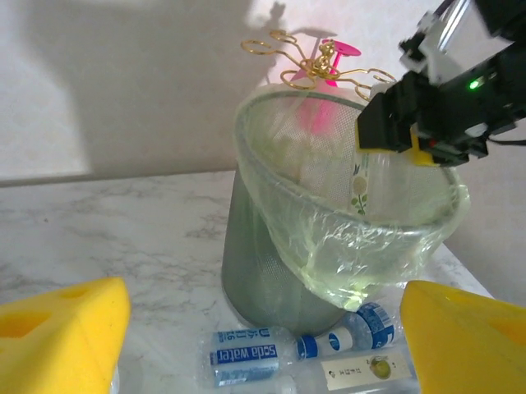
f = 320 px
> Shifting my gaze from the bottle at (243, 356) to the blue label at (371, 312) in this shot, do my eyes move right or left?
right
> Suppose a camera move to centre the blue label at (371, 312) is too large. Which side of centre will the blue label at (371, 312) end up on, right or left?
left
